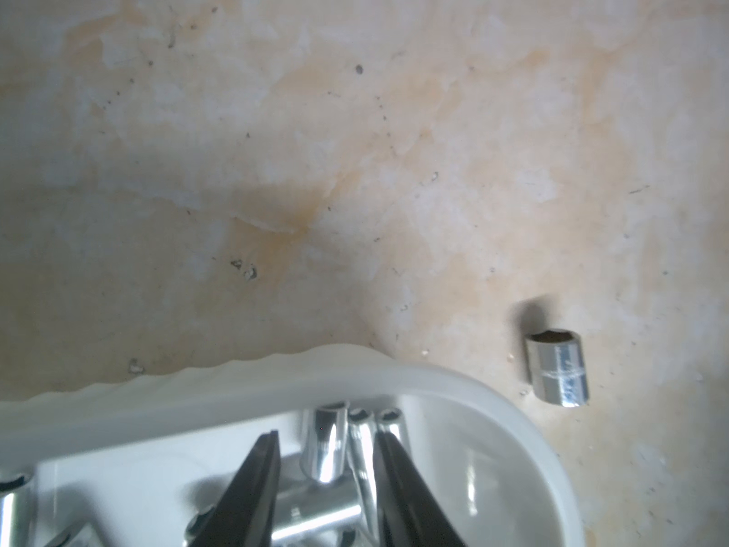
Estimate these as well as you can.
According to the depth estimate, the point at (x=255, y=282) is 119 mm from the camera.
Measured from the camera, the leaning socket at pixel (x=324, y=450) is 114 mm away.
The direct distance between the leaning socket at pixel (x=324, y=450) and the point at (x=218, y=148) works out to 116 mm.
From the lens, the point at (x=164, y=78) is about 109 mm away.
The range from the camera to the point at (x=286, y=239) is 122 mm.
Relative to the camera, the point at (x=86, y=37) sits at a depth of 102 mm.
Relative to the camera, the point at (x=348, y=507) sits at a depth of 116 mm.
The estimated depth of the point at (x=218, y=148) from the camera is 114 mm.
